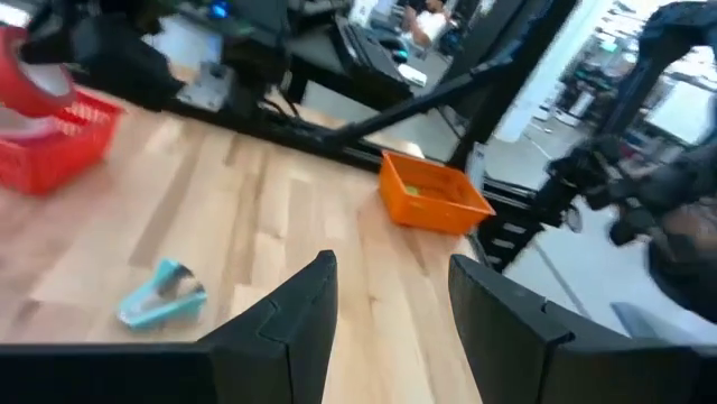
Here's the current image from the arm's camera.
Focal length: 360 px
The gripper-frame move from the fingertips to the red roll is 26.7 centimeters left, 4.8 centimeters up and 20.0 centimeters forward.
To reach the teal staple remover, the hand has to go left.
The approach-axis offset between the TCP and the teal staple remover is 13.2 centimeters.
